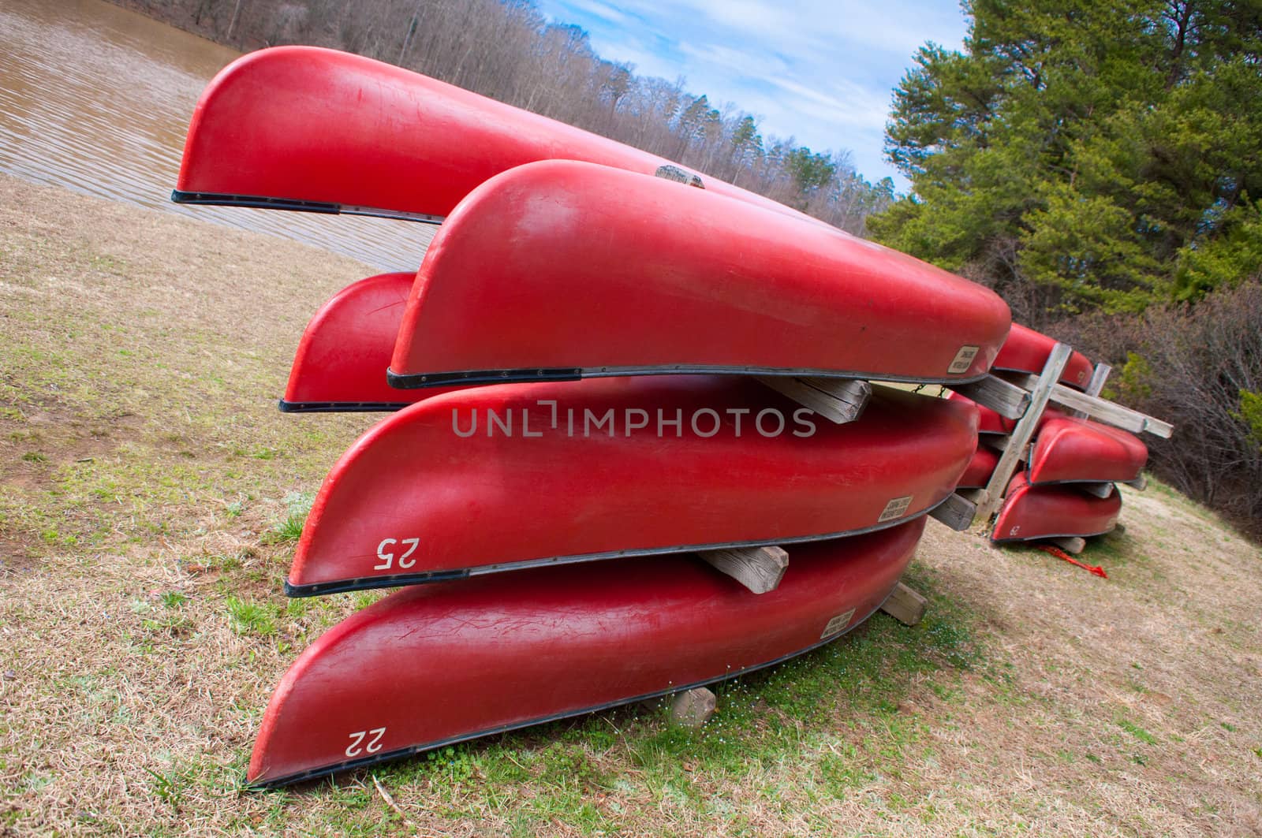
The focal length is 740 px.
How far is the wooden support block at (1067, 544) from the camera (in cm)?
669.1
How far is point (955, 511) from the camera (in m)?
4.79
